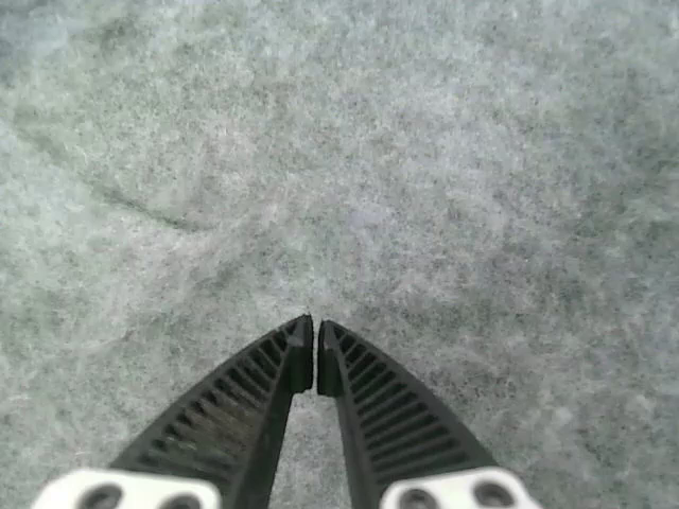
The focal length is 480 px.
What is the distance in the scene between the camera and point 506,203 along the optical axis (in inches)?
5.77

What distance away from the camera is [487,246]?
145 mm

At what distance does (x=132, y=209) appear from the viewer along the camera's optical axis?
15.1 cm

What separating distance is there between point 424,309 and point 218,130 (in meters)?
0.086

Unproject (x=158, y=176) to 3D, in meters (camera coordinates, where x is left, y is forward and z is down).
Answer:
(0.060, 0.151, -0.025)

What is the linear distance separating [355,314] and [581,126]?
9.1cm

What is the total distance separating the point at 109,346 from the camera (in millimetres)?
146

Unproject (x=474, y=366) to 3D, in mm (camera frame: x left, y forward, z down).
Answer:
(-36, 140, 32)

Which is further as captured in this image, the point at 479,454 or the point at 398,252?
the point at 398,252

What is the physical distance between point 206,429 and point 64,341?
0.268 feet

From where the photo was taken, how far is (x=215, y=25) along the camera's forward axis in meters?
0.157

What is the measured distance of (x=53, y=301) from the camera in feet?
0.486

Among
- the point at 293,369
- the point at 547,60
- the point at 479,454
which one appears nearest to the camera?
the point at 479,454

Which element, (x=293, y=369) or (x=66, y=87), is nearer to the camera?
(x=293, y=369)

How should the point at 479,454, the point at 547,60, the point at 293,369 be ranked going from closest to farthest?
the point at 479,454
the point at 293,369
the point at 547,60

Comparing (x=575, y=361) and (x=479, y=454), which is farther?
(x=575, y=361)

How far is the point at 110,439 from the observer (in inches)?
5.63

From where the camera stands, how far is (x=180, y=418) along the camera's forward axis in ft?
0.311

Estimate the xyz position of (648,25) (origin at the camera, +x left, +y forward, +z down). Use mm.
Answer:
(-96, 153, -74)

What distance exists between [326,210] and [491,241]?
0.168 feet

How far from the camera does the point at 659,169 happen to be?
0.146 metres

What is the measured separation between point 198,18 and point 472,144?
0.098 metres

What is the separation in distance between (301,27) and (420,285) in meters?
0.092
